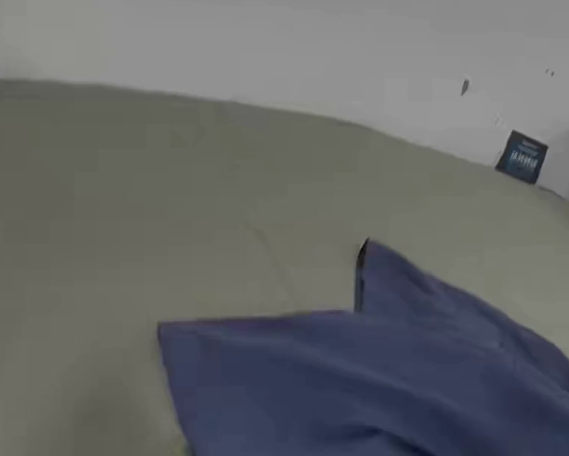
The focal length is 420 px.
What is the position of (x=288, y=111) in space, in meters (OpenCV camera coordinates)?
(0.018, -0.288, 1.028)

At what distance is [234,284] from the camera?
0.412m

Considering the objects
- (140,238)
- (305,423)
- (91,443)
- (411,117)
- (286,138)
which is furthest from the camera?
(411,117)

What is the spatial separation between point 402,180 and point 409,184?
0.060 feet

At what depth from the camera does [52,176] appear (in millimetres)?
498

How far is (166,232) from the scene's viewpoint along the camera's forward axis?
0.454 meters

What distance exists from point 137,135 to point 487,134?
3.323 ft

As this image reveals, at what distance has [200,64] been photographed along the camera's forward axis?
97.7 cm

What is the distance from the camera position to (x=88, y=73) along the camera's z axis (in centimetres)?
93.4

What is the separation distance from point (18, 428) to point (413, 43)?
1.138m

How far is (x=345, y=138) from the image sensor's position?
37.08 inches

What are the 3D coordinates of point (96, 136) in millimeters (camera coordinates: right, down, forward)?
(-300, -160, 638)

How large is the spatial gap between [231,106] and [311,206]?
0.455 metres

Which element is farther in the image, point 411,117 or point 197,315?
point 411,117

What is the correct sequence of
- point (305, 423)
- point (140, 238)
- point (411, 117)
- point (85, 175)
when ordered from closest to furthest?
point (305, 423), point (140, 238), point (85, 175), point (411, 117)

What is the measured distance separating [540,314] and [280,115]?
68.5 cm

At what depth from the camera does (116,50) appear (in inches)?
36.25

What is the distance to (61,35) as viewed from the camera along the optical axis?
87.0 cm

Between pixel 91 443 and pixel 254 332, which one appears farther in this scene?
pixel 254 332

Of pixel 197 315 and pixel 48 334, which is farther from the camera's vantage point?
pixel 197 315

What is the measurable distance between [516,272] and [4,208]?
75.0 cm

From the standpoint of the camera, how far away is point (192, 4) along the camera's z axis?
0.897 metres

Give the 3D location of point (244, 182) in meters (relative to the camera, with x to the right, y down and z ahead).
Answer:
(-0.056, -0.066, 0.609)
